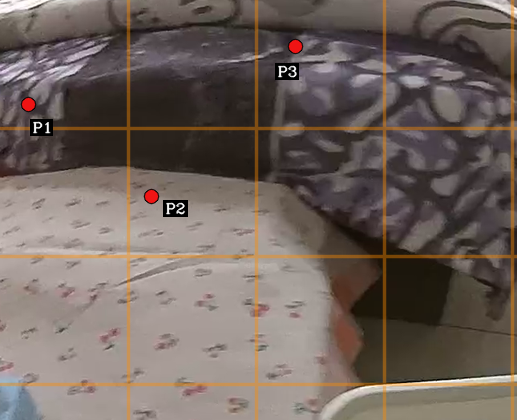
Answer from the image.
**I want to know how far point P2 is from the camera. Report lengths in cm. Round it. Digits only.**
47

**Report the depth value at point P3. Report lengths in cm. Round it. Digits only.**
55

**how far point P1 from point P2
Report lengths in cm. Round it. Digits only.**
27

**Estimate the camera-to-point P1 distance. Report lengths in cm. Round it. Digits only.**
58

